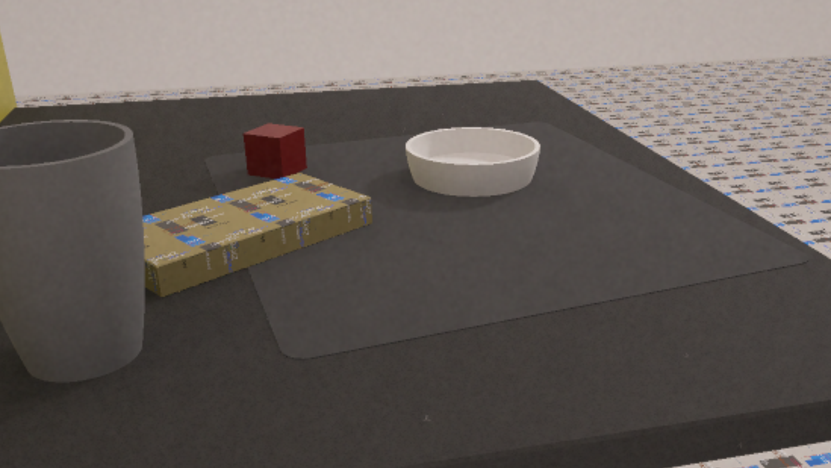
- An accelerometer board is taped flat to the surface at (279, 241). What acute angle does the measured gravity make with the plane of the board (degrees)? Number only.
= 0
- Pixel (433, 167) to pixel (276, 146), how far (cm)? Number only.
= 16.1
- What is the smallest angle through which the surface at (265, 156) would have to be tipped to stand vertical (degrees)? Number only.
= 0
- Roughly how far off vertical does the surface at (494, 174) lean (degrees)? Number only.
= 9
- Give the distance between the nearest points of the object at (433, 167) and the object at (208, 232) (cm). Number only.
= 8.8
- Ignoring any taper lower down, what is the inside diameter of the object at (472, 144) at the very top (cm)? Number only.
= 12.2
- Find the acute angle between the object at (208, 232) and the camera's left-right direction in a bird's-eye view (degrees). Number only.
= 44
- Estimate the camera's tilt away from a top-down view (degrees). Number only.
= 68
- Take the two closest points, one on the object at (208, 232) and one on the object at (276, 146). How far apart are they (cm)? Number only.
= 5.7
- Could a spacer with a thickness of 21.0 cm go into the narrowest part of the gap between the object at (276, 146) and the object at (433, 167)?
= No.
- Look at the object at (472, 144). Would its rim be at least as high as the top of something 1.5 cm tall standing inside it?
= Yes.
